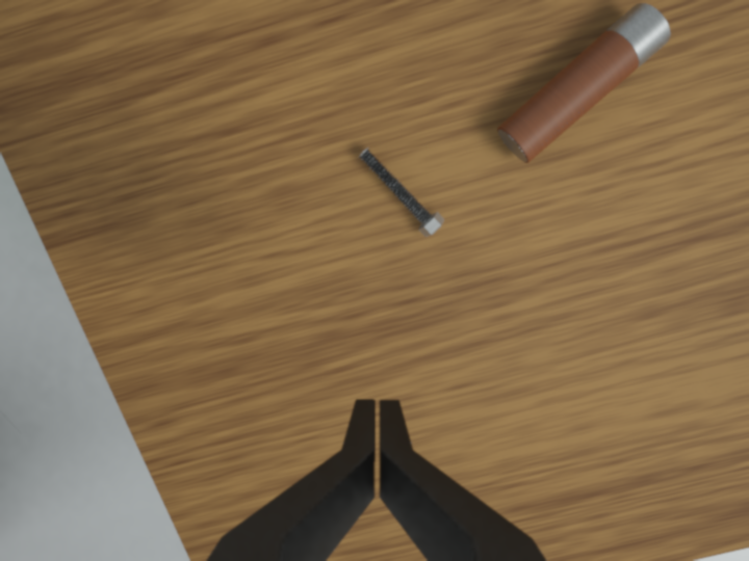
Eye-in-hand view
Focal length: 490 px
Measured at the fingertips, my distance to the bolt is 106 millimetres.
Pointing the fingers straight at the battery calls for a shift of 75 millimetres right and 87 millimetres up.
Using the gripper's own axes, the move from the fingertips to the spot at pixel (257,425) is 57 millimetres left, 64 millimetres down and 100 millimetres forward.
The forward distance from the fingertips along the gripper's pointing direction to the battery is 85 millimetres.
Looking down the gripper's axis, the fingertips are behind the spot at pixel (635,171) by 104 millimetres.
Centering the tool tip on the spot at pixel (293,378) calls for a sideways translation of 39 millimetres left.
